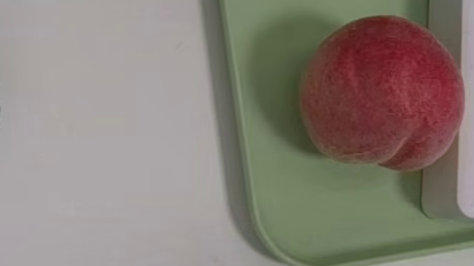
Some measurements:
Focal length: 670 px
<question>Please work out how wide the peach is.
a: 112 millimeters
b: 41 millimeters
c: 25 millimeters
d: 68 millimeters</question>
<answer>d</answer>
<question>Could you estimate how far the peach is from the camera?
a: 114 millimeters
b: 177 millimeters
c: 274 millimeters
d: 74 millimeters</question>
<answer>c</answer>
